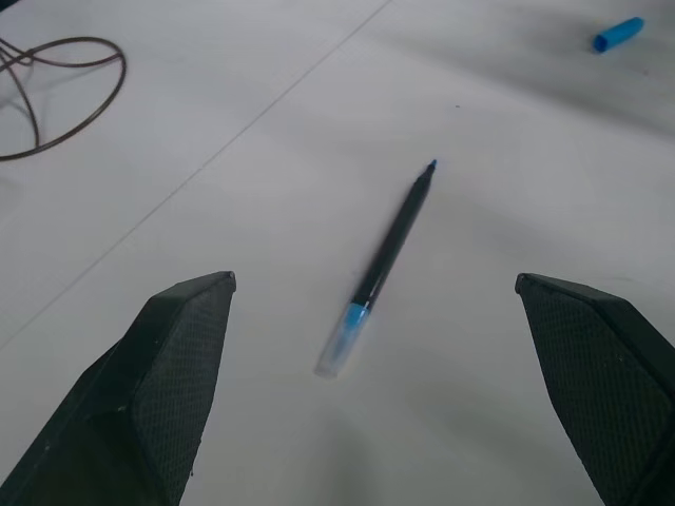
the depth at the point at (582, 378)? approx. 3.0 in
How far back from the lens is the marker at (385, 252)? approx. 8.6 in
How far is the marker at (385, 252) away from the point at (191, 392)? approx. 6.1 in
